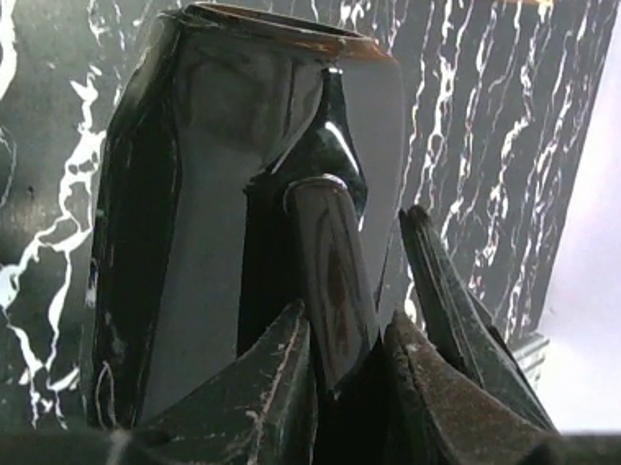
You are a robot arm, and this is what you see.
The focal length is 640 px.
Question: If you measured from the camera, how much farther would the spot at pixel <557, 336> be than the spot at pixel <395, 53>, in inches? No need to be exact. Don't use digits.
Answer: eighteen inches

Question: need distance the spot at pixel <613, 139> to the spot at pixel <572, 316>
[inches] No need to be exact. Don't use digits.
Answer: ten inches

